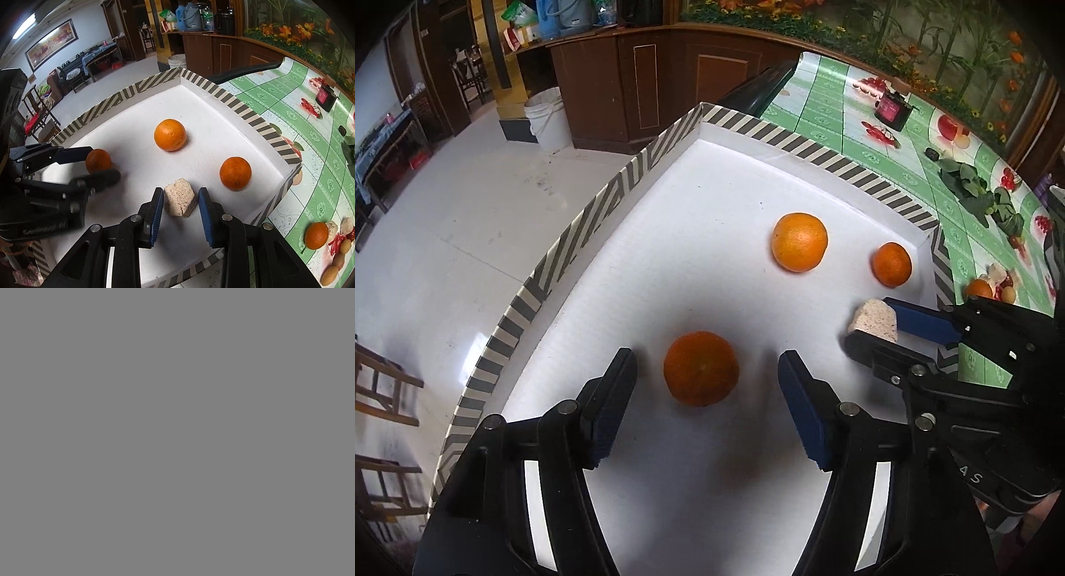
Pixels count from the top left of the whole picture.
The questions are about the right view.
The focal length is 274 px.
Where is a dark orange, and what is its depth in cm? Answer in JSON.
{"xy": [702, 375], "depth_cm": 10.3}
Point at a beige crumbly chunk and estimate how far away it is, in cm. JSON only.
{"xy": [873, 320], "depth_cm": 13.3}
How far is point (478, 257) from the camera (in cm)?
100.5
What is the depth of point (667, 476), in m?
0.10
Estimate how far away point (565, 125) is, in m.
1.26
